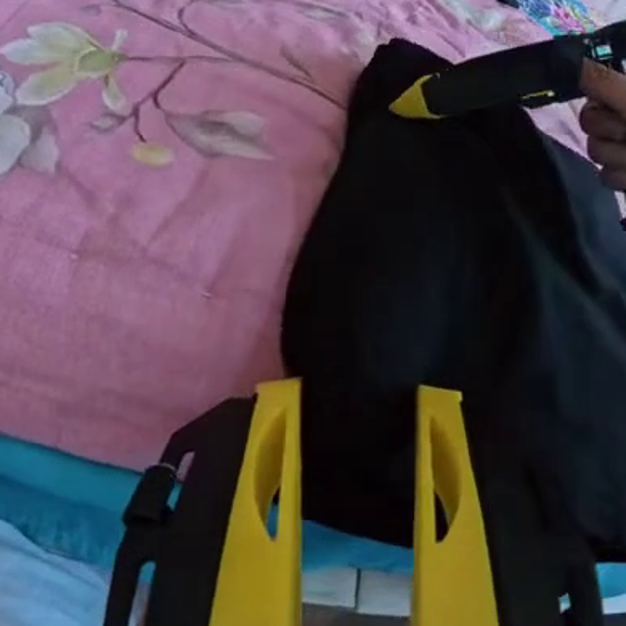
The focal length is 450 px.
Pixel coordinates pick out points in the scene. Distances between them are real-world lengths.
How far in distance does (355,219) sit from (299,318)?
0.195 ft

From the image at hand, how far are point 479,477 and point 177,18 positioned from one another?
0.331m

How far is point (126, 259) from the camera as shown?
0.185 metres

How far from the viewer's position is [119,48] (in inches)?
9.44

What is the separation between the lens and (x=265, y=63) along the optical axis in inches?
11.00

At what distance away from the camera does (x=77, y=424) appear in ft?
0.537

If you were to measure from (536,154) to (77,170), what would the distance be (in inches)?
9.95

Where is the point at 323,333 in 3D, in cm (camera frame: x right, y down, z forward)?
(0.4, 0.8, 18.0)

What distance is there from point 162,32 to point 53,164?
132 millimetres

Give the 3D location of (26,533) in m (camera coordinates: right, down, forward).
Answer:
(-0.142, 0.099, 0.179)

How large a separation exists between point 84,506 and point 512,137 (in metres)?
0.308

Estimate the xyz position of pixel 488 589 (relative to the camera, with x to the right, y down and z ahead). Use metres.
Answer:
(0.028, 0.044, 0.060)

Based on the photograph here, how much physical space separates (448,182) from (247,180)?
0.346ft

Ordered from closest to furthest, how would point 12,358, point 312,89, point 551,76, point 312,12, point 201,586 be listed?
point 201,586, point 12,358, point 551,76, point 312,89, point 312,12

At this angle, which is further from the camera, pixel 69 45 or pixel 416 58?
pixel 416 58

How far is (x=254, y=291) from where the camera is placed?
197 millimetres

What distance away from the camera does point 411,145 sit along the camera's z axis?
0.812 feet

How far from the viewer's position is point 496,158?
10.02 inches

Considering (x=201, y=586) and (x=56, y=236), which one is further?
(x=56, y=236)

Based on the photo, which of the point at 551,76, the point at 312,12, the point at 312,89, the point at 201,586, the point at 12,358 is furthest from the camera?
the point at 312,12

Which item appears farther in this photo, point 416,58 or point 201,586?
point 416,58

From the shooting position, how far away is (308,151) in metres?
0.252

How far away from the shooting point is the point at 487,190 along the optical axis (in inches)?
9.29
